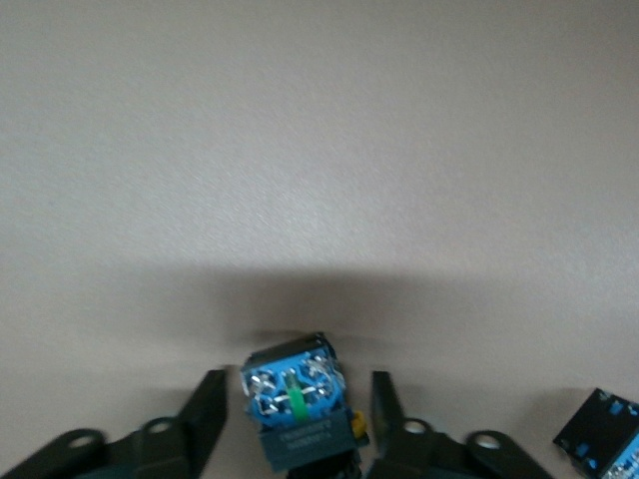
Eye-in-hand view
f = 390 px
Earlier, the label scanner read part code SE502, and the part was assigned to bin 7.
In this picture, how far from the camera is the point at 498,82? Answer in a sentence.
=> The distance from the camera to the point at 498,82 is 17.7 cm.
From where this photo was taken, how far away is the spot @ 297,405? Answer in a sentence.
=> Looking through the camera, the spot @ 297,405 is about 14.2 cm away.
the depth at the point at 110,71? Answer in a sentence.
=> From the lens, the point at 110,71 is about 16.8 cm away.
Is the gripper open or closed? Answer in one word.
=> Open
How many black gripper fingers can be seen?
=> Two
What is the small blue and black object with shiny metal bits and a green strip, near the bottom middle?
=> A small electronic part
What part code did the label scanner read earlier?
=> The label scanner read part code SE502.
